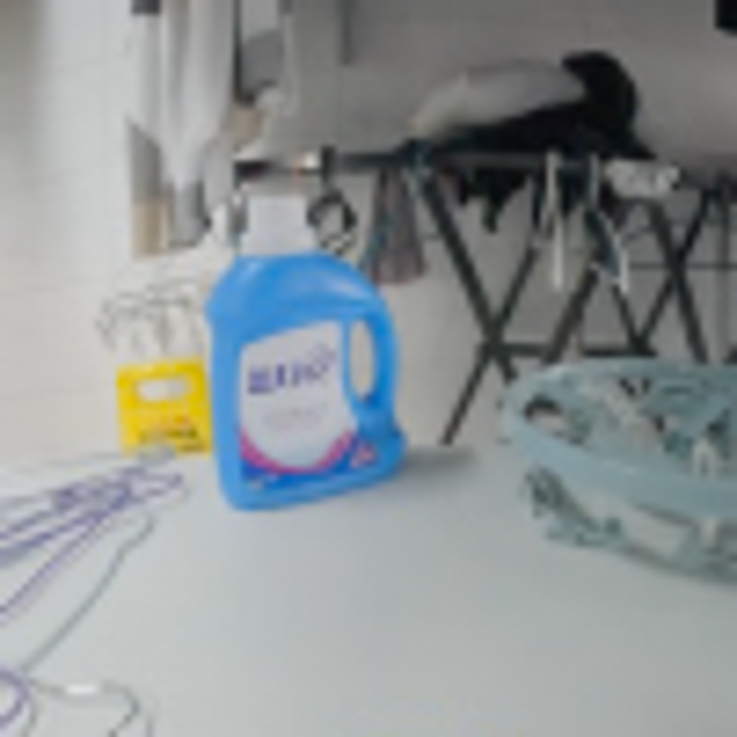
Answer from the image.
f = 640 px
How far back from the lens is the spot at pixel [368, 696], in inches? Approximately 11 in.
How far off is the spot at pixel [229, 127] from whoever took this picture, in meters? It's roughly 0.90 m from the lens.
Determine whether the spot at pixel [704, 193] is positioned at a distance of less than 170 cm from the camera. yes
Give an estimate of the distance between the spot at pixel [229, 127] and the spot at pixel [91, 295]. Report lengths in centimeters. About 90 cm.
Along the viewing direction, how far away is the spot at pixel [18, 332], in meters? Around 1.64 m.
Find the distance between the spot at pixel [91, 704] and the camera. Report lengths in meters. It's about 0.27 m away.
